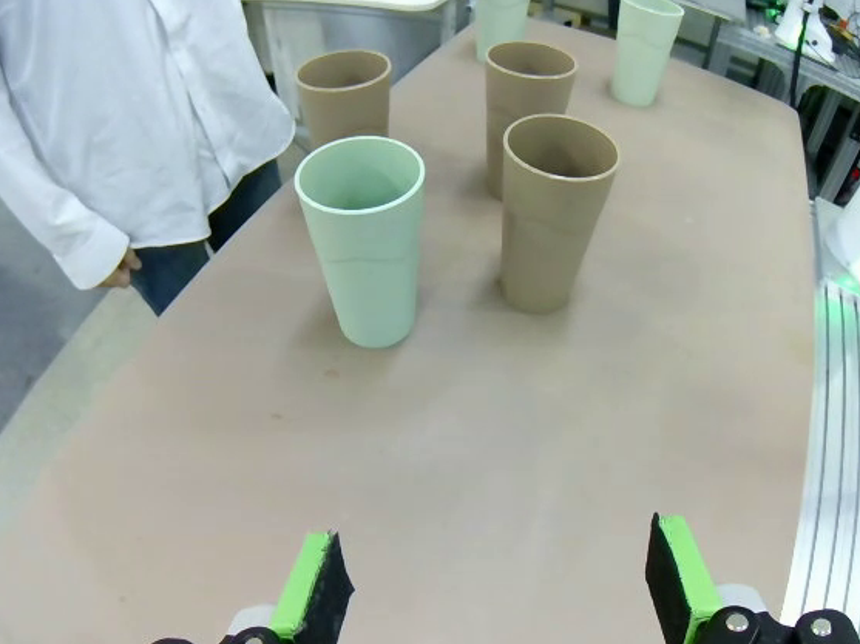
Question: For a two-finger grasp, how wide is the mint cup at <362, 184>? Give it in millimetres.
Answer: 75

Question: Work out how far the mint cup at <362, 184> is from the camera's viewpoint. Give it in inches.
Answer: 16.3

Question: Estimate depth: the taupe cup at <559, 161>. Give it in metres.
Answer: 0.440

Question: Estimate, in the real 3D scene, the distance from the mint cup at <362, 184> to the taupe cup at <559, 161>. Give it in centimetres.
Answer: 16.5

